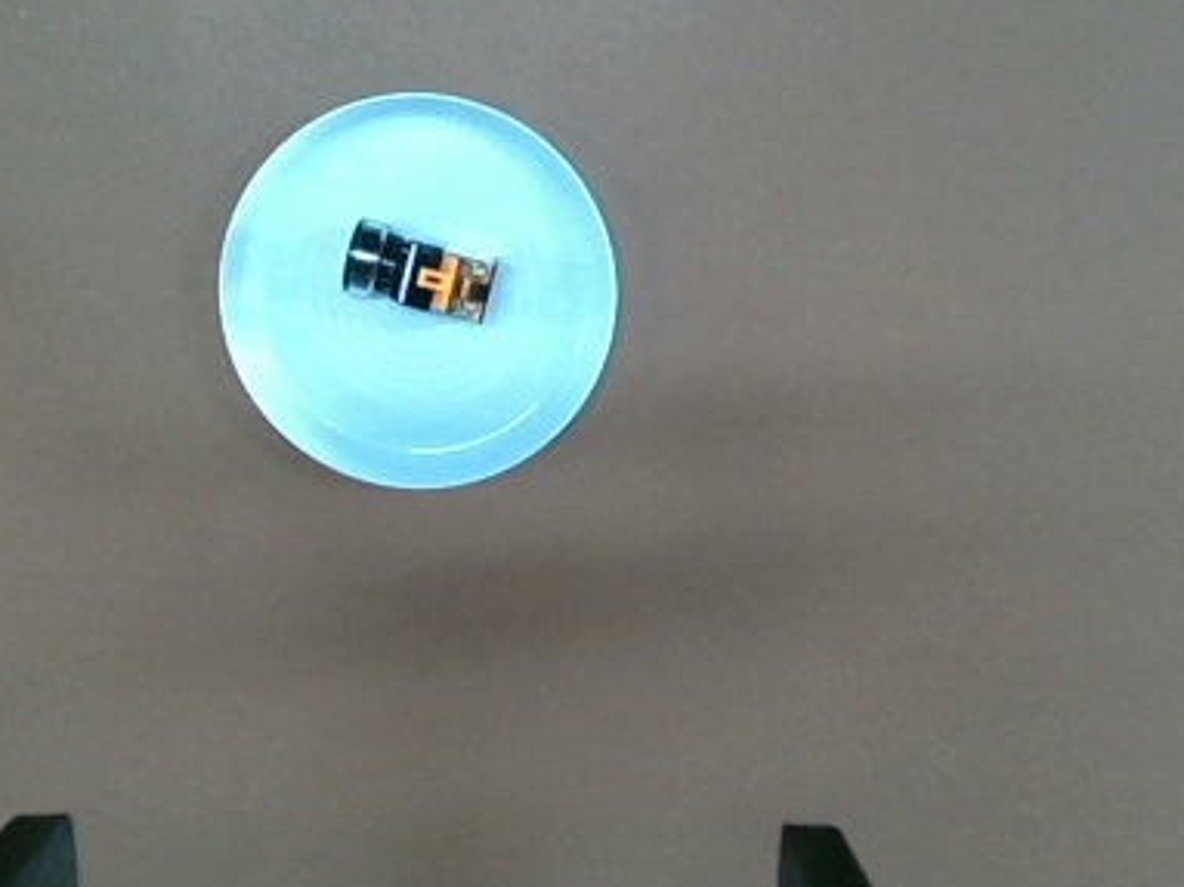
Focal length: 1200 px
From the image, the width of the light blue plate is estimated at 18 cm.
